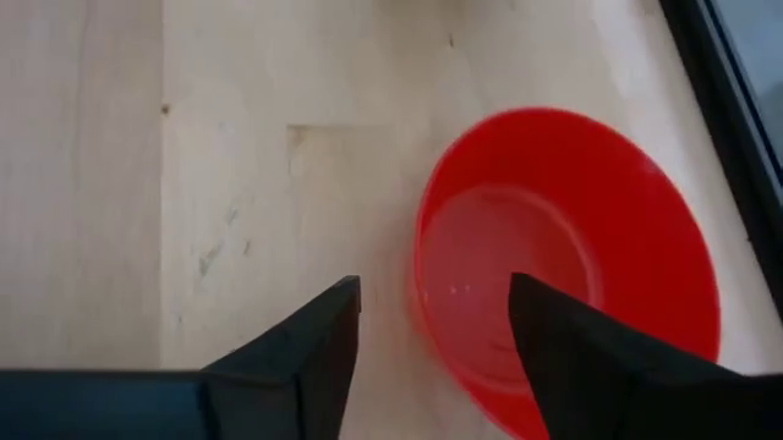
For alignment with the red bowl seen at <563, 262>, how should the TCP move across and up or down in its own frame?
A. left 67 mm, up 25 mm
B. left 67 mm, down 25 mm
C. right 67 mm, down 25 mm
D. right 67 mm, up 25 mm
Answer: C
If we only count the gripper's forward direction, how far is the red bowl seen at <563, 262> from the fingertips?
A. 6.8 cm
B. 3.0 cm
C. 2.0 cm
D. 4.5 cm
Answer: A
